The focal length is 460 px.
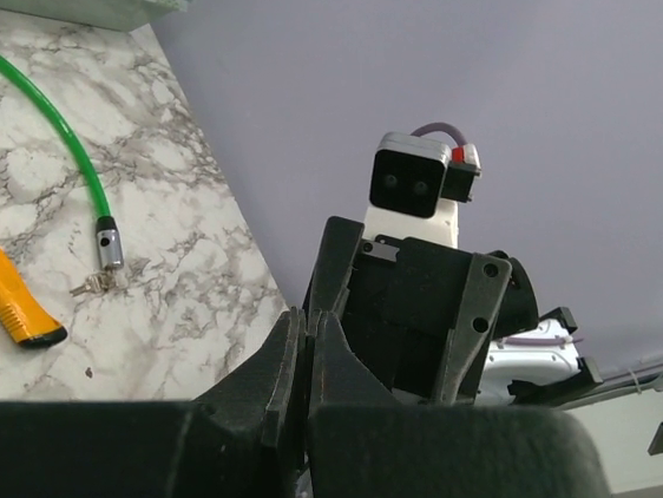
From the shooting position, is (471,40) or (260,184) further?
(260,184)

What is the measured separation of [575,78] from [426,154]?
22.50 inches

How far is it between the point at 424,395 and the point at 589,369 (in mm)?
328

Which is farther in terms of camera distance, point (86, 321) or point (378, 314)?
point (86, 321)

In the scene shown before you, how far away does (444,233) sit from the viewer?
0.280 meters

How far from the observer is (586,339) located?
2.608 ft

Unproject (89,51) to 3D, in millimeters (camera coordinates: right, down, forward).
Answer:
(-313, -255, 600)

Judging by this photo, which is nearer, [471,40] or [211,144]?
[471,40]

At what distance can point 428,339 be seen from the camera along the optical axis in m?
0.246

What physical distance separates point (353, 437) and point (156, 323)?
53.7 centimetres

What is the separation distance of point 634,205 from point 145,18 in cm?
78.8

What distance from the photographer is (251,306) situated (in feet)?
2.429

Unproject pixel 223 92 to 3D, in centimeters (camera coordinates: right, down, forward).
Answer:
(-18.9, -27.3, 81.7)

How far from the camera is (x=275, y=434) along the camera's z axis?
0.186 ft

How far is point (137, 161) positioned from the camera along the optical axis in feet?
1.999

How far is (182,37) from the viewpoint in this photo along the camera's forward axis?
80.6 cm

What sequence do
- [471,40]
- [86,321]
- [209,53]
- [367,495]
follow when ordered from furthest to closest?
[209,53] > [471,40] > [86,321] > [367,495]

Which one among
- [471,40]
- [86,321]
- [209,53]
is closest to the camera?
[86,321]

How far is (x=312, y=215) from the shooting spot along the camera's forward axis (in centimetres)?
84.2

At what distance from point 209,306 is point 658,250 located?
0.706 m

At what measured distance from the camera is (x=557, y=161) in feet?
2.400

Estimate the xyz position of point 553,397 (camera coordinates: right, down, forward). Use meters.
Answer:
(0.248, 0.165, 0.506)

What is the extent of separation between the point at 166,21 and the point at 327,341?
0.857 metres
